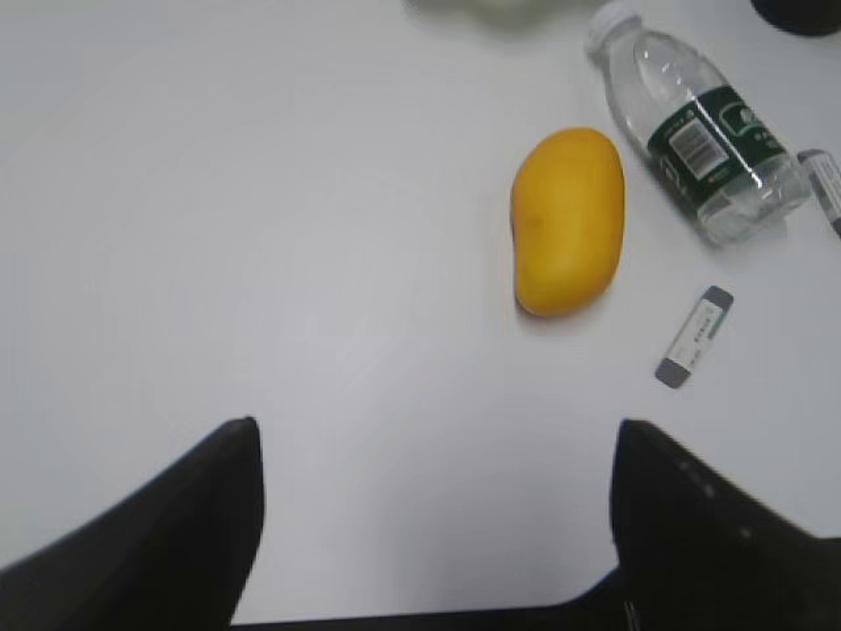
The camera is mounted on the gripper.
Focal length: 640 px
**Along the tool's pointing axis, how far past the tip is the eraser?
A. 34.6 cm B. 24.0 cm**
B

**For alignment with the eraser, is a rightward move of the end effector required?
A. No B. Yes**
B

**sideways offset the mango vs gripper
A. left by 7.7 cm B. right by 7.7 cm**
B

